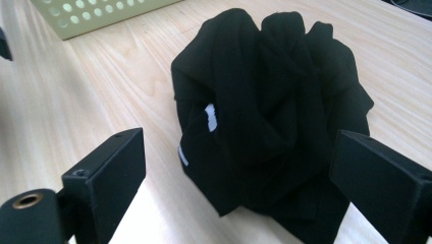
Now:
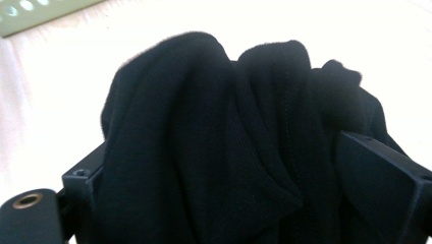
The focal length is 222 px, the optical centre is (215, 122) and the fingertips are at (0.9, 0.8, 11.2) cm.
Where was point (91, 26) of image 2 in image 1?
[132, 32]
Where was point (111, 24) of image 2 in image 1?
[148, 30]
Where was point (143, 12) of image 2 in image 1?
[171, 22]
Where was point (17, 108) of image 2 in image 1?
[79, 91]
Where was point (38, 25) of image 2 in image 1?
[90, 31]
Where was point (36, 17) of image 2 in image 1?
[91, 25]
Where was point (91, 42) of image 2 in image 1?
[133, 42]
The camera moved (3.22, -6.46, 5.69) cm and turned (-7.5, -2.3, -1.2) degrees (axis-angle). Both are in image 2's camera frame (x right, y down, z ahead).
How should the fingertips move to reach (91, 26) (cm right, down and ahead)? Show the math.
In image 1: (132, 32)
Lens distortion: small
Without the rotation = (132, 32) rotated by (7.5, 2.3, 1.2) degrees = (139, -4)
Shift in x = 139 - 91 = 48 px
Pixels from centre = 139 - 215 = -76 px
Depth = (focal length × move right - pixels from centre × move ahead) / shift = (222 × 3.22 - (-76) × 5.69) / 48 = (714.84 - (-432.44)) / 48 = 1147.28 / 48 = 23.9 cm
Right of the camera ≈ -13.4 cm
Down from the camera ≈ -10.5 cm
From the fingertips = (right, down, depth) - fingertips = (-13.4, -10.5, 23.9) - (0.9, 0.8, 11.2) = (-14.3, -11.3, 12.7) cm
Would the fingertips close on that exact spot? no
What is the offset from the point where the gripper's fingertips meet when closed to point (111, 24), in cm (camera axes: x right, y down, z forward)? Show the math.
In image 1: (148, 30)
Lens distortion: small
Without the rotation = (148, 30) rotated by (7.5, 2.3, 1.2) degrees = (156, -6)
Shift in x = 156 - 111 = 45 px
Pixels from centre = 156 - 215 = -59 px
Depth = (focal length × move right - pixels from centre × move ahead) / shift = (222 × 3.22 - (-59) × 5.69) / 45 = (714.84 - (-335.71)) / 45 = 1050.55 / 45 = 23.3 cm
Right of the camera = (x - centre x) × depth / focal length = (111 - 215) × 23.3 / 222 = -10.9 cm
Down from the camera = (y - centre y) × depth / focal length = (24 - 122) × 23.3 / 222 = -10.3 cm
From the fingertips = (right, down, depth) - fingertips = (-10.9, -10.3, 23.3) - (0.9, 0.8, 11.2) = (-11.8, -11.1, 12.1) cm
Would the fingertips close on that exact spot? no
